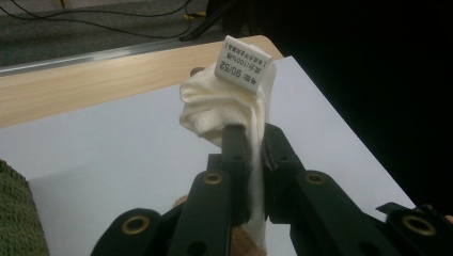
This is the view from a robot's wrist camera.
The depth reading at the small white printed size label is 0.101 m.
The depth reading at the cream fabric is 0.109 m.
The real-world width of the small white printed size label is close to 0.023 m.
